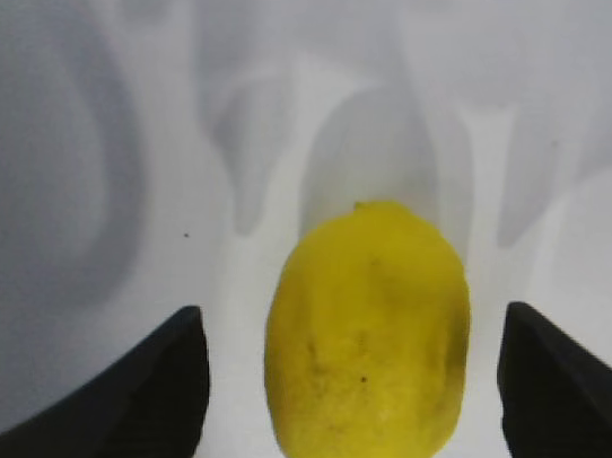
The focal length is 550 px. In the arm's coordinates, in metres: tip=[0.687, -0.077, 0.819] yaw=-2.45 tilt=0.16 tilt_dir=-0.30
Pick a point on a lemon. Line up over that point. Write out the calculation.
Lemon: pixel (367, 349)
Spot straight below the gripper: (350, 342)
Offset right in the picture ≈ 0.004 m
Offset up in the picture ≈ 0.006 m
Picture right, in the arm's axes = (cos(yaw), sin(yaw)) = (cos(-2.45), sin(-2.45)) = (-0.770, -0.638)
Picture up, in the arm's axes = (-sin(yaw), cos(yaw)) = (0.638, -0.770)
Move = offset right × picture right + offset up × picture up = 0.004 × (-0.770, -0.638) + 0.006 × (0.638, -0.770) = (0.001, -0.007) m
New position = tip + move = (0.687, -0.077) + (0.001, -0.007) = (0.688, -0.084) m
Distance to move = √(0.001² + (-0.007)²) = 0.007 m
Already lined up (within 0.02 m)? 0.007 < 0.02, so yes
